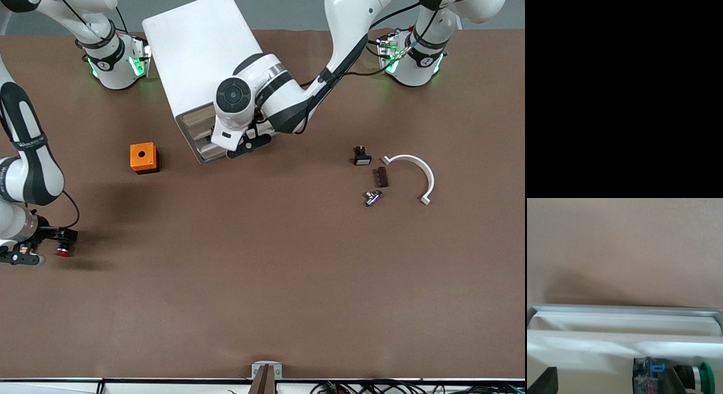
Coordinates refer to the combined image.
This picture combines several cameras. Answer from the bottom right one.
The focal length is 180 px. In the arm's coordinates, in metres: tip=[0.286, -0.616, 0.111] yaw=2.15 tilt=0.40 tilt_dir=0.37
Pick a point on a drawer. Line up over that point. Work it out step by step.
Drawer: pixel (612, 344)
Where the gripper would land: (611, 377)
Error right in the picture ~ -0.002 m
Error up in the picture ~ 0.016 m
Picture right, in the arm's axes = (cos(yaw), sin(yaw)) = (cos(2.15), sin(2.15)) = (-0.547, 0.837)
Picture up, in the arm's axes = (-sin(yaw), cos(yaw)) = (-0.837, -0.547)
Move = error right * picture right + error up * picture up = -0.002 * (-0.547, 0.837) + 0.016 * (-0.837, -0.547) = (-0.012, -0.010) m
Target = tip + move = (0.286, -0.616) + (-0.012, -0.010) = (0.274, -0.626) m
Distance to move = sqrt((-0.012)**2 + (-0.010)**2) = 0.016 m
Lined up already (within 0.02 m)? 0.016 < 0.02, so yes
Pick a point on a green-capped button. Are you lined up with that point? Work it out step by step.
Green-capped button: pixel (691, 379)
Where the gripper would land: (611, 377)
Error right in the picture ~ 0.076 m
Error up in the picture ~ -0.010 m
Picture right, in the arm's axes = (cos(yaw), sin(yaw)) = (cos(2.15), sin(2.15)) = (-0.547, 0.837)
Picture up, in the arm's axes = (-sin(yaw), cos(yaw)) = (-0.837, -0.547)
Move = error right * picture right + error up * picture up = 0.076 * (-0.547, 0.837) + (-0.010) * (-0.837, -0.547) = (-0.033, 0.069) m
Target = tip + move = (0.286, -0.616) + (-0.033, 0.069) = (0.253, -0.547) m
Distance to move = sqrt((-0.033)**2 + 0.069**2) = 0.076 m
Lined up (within 0.02 m)? 0.076 >= 0.02, so no
